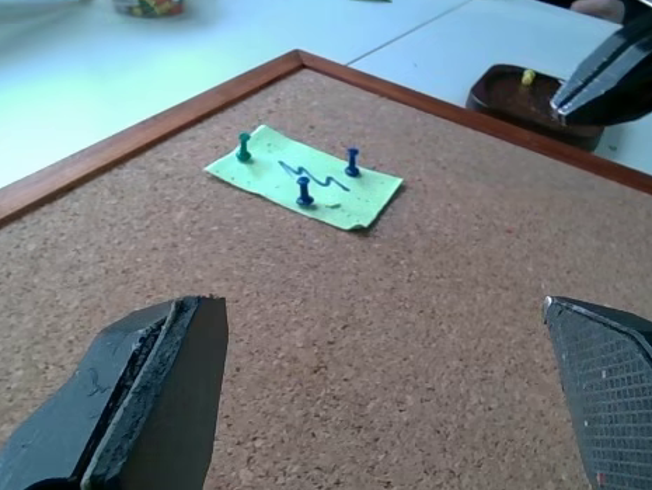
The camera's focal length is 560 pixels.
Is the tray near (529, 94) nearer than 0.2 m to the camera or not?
No
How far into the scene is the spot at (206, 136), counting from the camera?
I'd estimate 0.291 m.
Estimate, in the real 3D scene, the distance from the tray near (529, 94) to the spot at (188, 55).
It's about 0.240 m.
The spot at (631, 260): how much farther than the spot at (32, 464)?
By about 0.201 m.
